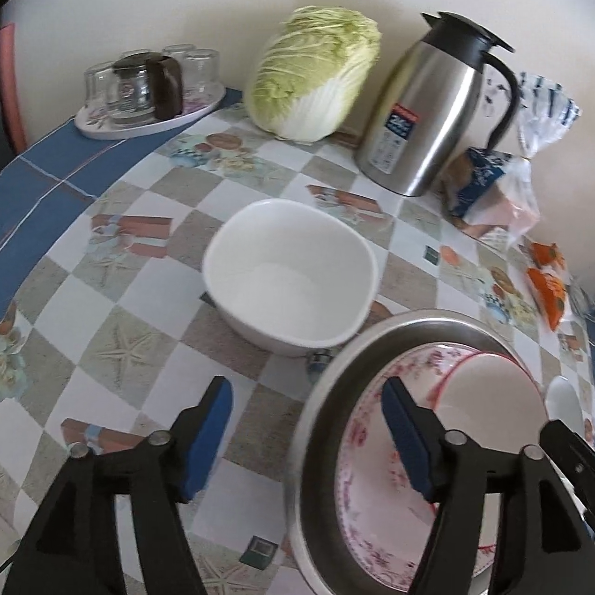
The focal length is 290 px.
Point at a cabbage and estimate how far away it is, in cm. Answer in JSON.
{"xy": [304, 86], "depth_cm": 26.2}
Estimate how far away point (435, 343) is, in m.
0.18
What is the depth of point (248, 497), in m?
0.16
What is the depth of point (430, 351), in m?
0.18
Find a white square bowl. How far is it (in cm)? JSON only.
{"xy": [294, 280], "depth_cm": 25.0}
